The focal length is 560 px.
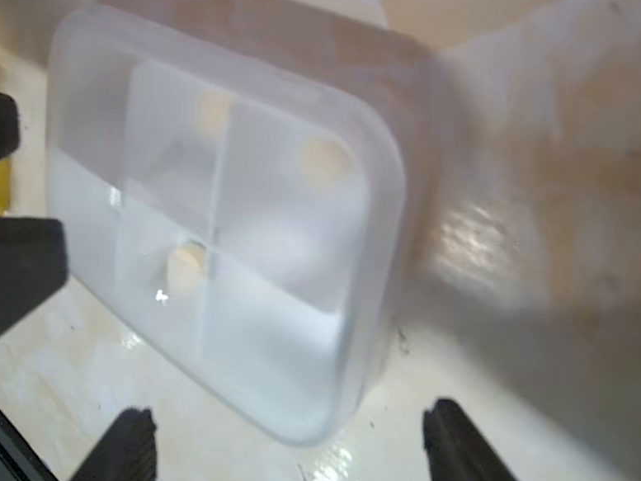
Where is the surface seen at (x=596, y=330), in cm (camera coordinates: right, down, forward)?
(4.6, 1.3, 10.0)

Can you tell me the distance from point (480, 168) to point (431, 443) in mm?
45

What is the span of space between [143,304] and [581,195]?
9.9 cm

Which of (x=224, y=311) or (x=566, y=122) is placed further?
(x=224, y=311)

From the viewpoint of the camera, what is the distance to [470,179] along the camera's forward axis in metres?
0.104

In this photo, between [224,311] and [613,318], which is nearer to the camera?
[613,318]

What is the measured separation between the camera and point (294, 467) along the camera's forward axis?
0.157m

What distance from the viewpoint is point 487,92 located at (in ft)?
0.320

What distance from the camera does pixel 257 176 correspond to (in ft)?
0.352

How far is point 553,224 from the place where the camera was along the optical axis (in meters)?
0.099

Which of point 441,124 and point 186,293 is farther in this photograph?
point 186,293

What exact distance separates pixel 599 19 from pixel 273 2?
0.212ft

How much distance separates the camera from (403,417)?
0.130 meters

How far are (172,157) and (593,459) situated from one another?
9.6 cm

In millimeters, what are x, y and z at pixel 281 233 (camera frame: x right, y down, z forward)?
(-8, -2, 107)

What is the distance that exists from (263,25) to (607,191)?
0.075 m

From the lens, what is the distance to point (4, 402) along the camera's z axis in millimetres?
258

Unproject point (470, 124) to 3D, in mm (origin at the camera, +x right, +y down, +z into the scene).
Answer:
(27, -20, 101)

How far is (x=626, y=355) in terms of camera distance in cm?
9.9

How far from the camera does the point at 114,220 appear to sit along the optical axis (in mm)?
136

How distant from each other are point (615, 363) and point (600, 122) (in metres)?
0.038
